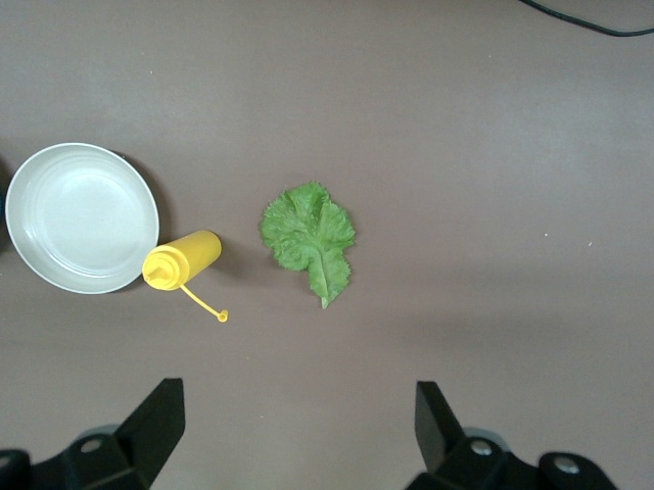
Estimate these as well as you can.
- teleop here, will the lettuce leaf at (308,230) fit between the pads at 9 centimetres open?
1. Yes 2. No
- 2.
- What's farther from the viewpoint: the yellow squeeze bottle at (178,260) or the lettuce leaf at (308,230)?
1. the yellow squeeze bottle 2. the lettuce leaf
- 2.
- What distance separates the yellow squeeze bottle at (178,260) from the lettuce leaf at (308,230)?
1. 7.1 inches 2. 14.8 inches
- 1.
